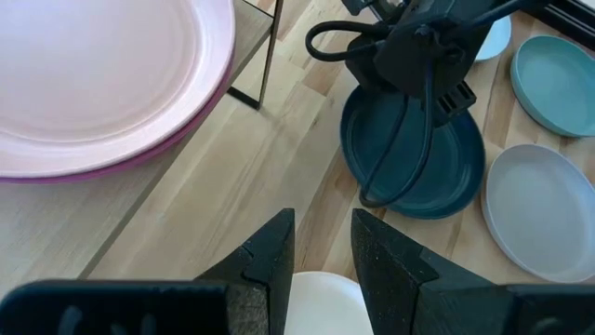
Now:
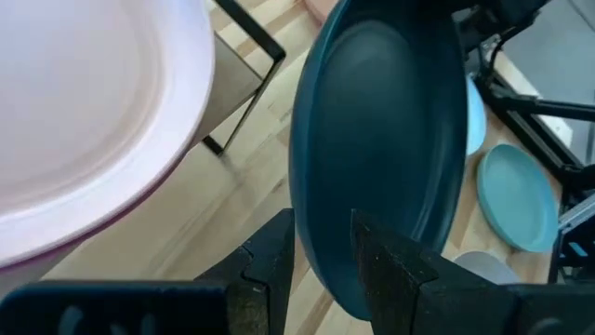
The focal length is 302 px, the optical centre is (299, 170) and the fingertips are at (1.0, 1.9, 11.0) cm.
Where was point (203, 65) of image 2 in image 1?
[224, 16]
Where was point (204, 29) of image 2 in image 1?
out of view
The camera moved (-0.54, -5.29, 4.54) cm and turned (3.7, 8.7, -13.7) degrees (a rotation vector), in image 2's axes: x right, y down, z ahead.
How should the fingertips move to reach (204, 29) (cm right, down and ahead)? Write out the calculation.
In image 1: out of view, so can't triangulate
Depth ≈ 15.3 cm
Right of the camera = (x - centre x) × depth / focal length = (204 - 299) × 15.3 / 302 = -4.8 cm
Down from the camera = (y - centre y) × depth / focal length = (29 - 170) × 15.3 / 302 = -7.1 cm
Offset = (right, down, depth) - fingertips = (-4.8, -7.1, 15.3) - (1.0, 1.9, 11.0) = (-5.8, -9.0, 4.3) cm
Between the fingers? no
